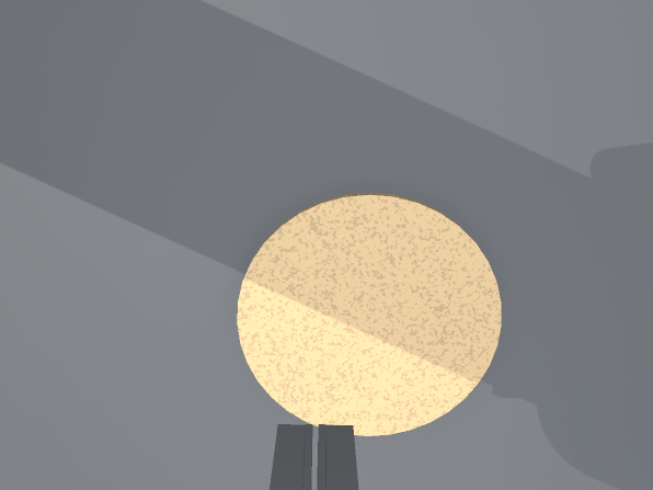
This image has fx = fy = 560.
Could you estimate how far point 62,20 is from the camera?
Estimated at 0.174m.

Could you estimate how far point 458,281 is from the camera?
Estimated at 0.190m.

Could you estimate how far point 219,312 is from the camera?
Estimated at 0.202m.

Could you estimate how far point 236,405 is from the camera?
Estimated at 0.213m.

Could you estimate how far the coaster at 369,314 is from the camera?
Estimated at 0.195m.

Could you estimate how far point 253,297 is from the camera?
Estimated at 0.195m.

